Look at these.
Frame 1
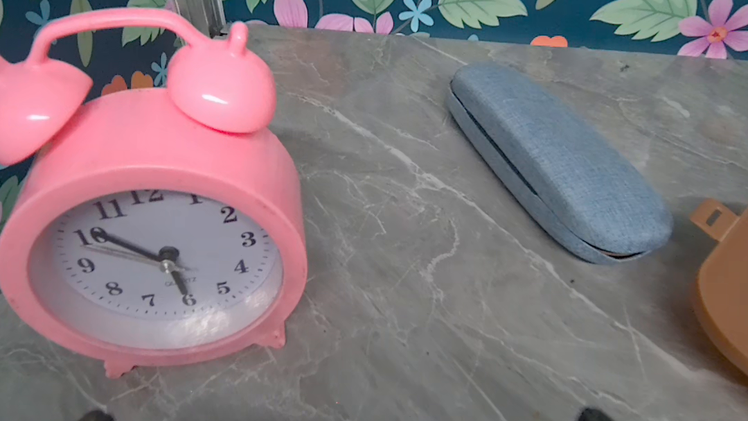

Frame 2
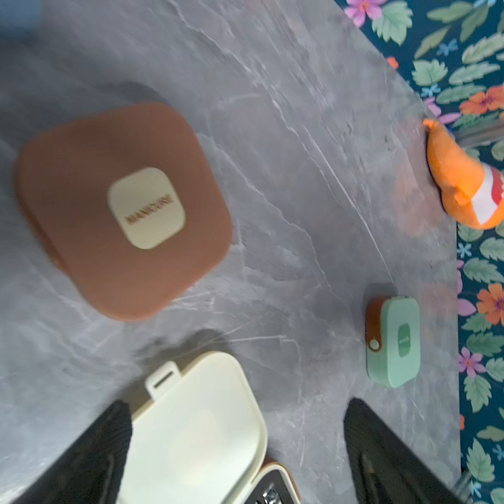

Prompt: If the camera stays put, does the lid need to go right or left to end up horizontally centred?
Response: Right

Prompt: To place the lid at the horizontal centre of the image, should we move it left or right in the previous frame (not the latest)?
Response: Left

